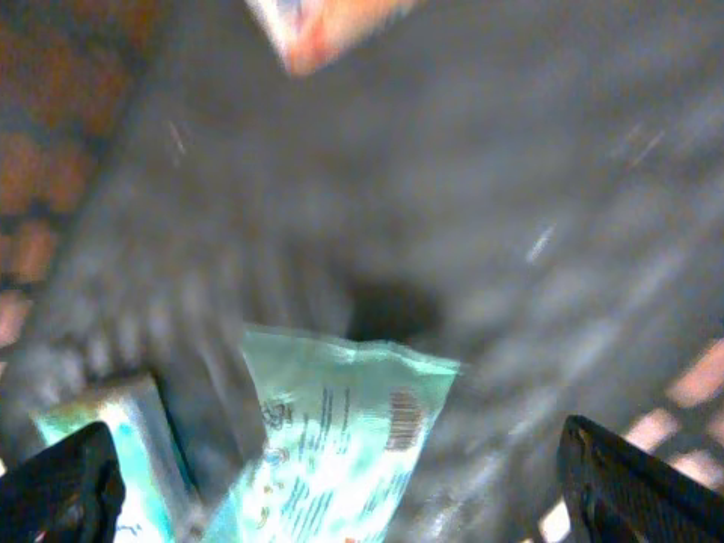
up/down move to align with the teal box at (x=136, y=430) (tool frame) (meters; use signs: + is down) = 0.083
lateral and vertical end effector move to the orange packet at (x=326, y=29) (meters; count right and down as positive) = -0.005, -0.074
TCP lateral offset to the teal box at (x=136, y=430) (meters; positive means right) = -0.089
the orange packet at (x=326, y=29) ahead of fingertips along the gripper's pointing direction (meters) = 0.139
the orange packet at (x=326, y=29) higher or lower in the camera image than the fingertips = higher
